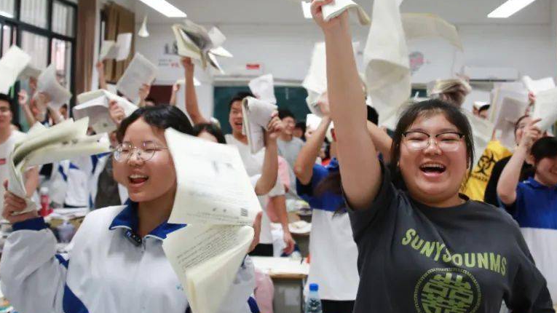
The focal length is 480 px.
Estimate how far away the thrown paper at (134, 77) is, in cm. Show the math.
Edge pixels: (148, 59), (125, 97)
Actual span ≈ 30.9 cm
Span in pixels = sqrt((148 - 125)^2 + (97 - 59)^2) = 44 px
Depth = focal length * actual span / span in pixels = 480 * 30.9 / 44 = 337.1 cm
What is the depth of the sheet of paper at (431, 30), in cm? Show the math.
Edge pixels: (402, 23), (459, 34)
Actual span ≈ 21.0 cm
Span in pixels = sqrt((459 - 402)^2 + (34 - 23)^2) = 58 px
Depth = focal length * actual span / span in pixels = 480 * 21.0 / 58 = 173.8 cm
